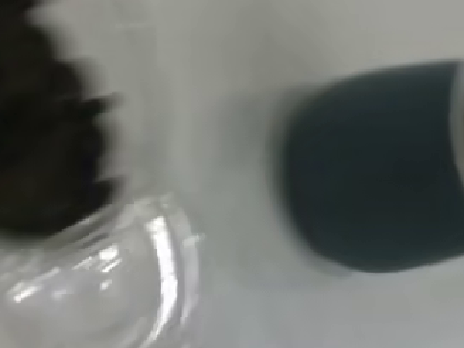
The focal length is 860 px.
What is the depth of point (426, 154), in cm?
35.4
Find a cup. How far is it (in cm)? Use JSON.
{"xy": [405, 159], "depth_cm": 35.9}
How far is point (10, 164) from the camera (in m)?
0.192
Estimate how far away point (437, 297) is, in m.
0.508
